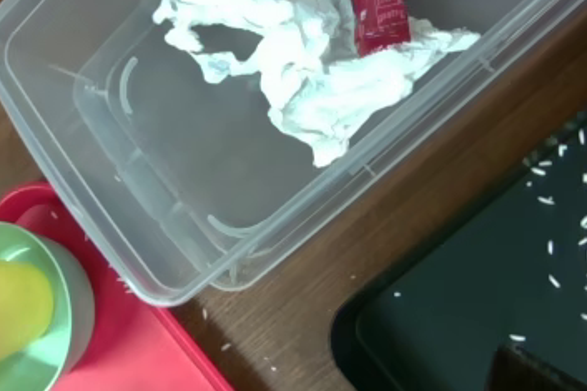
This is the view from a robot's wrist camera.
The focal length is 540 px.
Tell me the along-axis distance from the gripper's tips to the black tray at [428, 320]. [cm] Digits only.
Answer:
16.3
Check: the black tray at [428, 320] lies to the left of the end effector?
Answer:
no
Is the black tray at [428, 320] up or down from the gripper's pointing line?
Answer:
down
